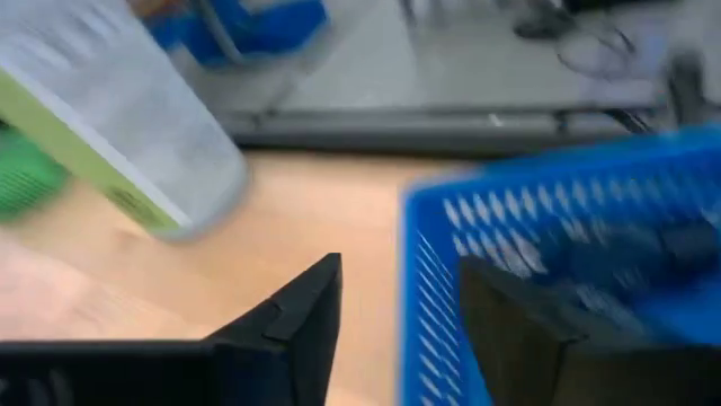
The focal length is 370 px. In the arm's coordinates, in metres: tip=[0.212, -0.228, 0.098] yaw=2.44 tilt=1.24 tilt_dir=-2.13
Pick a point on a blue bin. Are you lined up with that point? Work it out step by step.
Blue bin: at (637, 181)
Going straight down, the gripper lands at: (449, 365)
Error right in the picture ≈ 0.099 m
Error up in the picture ≈ 0.059 m
Picture right, in the arm's axes = (cos(yaw), sin(yaw)) = (cos(2.44), sin(2.44)) = (-0.764, 0.645)
Picture up, in the arm's axes = (-sin(yaw), cos(yaw)) = (-0.645, -0.764)
Move = error right × picture right + error up × picture up = 0.099 × (-0.764, 0.645) + 0.059 × (-0.645, -0.764) = (-0.114, 0.019) m
Goal = tip + move = (0.212, -0.228) + (-0.114, 0.019) = (0.098, -0.209) m
Length of the move = √((-0.114)² + 0.019²) = 0.116 m
Lined up (within 0.02 m)? 0.116 ≥ 0.02, so no
